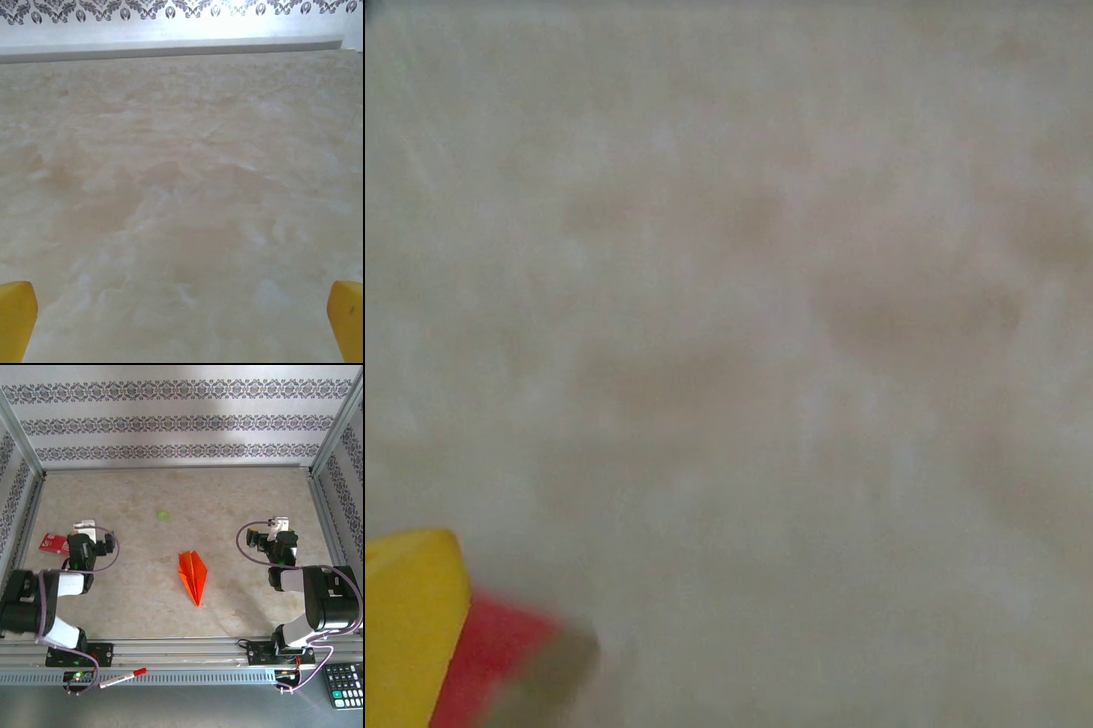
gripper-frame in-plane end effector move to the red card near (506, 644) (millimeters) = 66 left / 59 down
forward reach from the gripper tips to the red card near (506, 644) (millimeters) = 33
